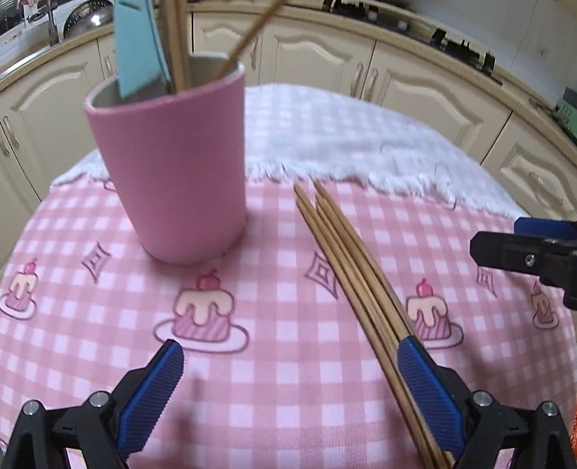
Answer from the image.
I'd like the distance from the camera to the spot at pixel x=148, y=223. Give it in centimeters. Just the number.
13.7
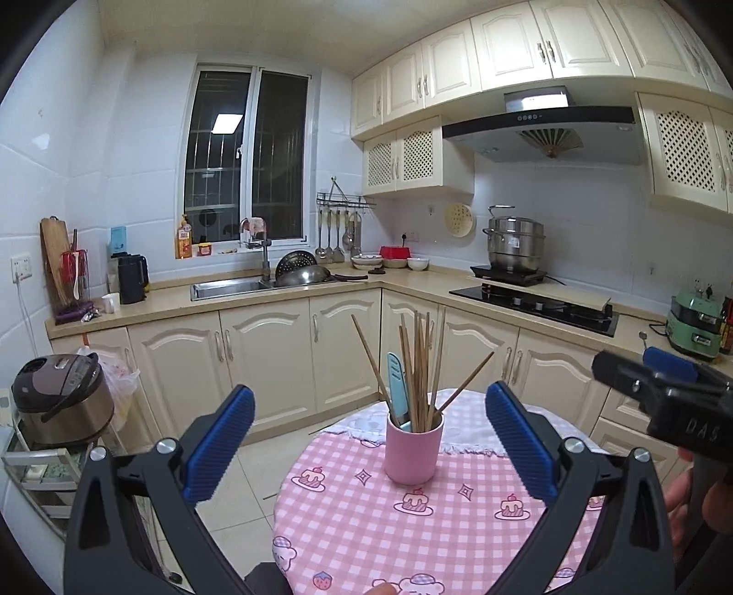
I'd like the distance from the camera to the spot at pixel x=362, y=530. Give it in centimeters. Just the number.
28.0
